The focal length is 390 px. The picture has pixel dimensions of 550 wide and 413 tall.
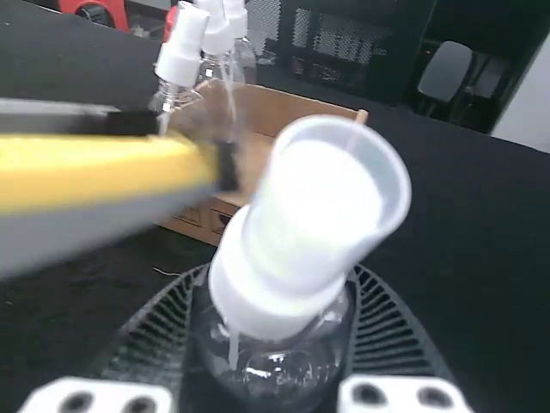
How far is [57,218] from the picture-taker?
6.5 centimetres

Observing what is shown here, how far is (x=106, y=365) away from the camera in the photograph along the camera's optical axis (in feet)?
0.284

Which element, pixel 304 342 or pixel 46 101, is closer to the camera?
pixel 304 342

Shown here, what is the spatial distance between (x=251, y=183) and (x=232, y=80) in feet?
0.264

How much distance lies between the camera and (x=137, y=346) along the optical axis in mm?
92

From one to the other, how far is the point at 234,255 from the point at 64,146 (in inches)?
1.67

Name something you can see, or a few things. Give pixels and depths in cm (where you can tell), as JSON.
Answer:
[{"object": "clear bottle", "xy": [275, 366]}, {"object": "cardboard box", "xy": [288, 113], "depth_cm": 35.8}]

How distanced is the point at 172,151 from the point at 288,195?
26 mm

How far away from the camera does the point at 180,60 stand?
217 mm

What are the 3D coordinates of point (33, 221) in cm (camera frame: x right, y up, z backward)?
(-3.8, -0.3, -6.3)

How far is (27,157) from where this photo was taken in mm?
63

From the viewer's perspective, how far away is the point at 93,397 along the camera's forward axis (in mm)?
76

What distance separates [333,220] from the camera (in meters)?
0.073

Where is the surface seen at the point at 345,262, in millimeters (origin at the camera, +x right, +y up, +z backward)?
(15, -12, -80)

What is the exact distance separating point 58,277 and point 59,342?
0.045 metres

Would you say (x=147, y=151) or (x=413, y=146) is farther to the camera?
(x=413, y=146)

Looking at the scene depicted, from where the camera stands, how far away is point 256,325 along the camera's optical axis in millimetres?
93

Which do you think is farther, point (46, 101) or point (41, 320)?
point (46, 101)
